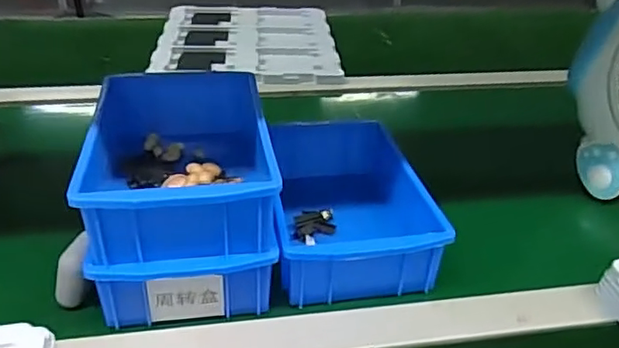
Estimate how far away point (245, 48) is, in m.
0.916
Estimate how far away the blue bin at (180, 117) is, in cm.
44.5
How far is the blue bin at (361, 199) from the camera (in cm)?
51.1
